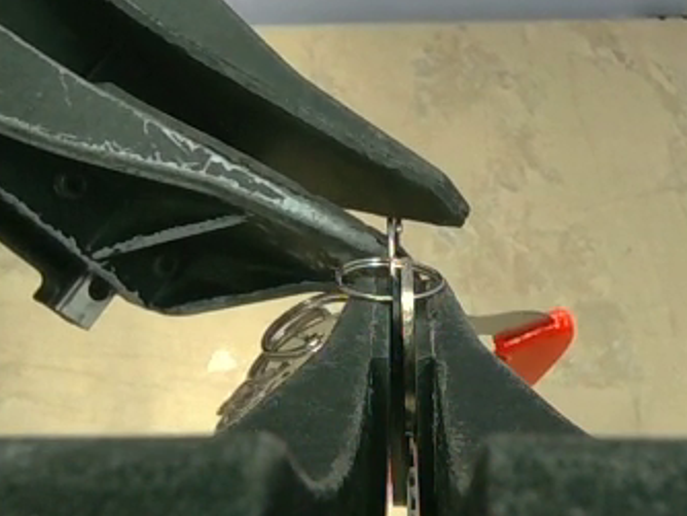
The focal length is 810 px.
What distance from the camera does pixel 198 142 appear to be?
153 millimetres

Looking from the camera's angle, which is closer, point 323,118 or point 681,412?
point 323,118

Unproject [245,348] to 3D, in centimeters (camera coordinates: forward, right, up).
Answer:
(58.1, -6.8, -6.3)

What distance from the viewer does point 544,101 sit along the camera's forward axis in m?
0.740

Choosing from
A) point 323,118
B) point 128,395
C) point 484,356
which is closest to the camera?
point 484,356

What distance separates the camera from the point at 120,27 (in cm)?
16.7

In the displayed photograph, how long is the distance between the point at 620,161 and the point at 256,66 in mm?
610

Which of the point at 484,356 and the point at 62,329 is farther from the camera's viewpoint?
the point at 62,329

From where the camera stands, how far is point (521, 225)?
2.169ft

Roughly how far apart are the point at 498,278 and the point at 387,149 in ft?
1.594

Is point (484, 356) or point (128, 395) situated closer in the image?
point (484, 356)

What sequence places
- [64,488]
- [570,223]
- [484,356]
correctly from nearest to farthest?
[64,488], [484,356], [570,223]

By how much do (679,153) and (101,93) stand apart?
26.57 inches

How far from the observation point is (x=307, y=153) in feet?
0.551

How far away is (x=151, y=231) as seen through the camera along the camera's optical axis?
176 millimetres

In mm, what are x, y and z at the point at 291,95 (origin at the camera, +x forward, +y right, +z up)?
(162, -10, 33)

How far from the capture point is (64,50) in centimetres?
16.9

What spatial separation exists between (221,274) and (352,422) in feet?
0.361

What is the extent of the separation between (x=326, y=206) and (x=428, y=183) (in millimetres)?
21

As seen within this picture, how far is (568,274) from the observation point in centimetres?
63.7

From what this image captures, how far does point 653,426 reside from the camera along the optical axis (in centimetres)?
57.3

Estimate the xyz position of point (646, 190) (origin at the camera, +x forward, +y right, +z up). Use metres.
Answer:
(0.693, 0.268, 0.060)

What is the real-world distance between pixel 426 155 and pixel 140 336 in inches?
11.00
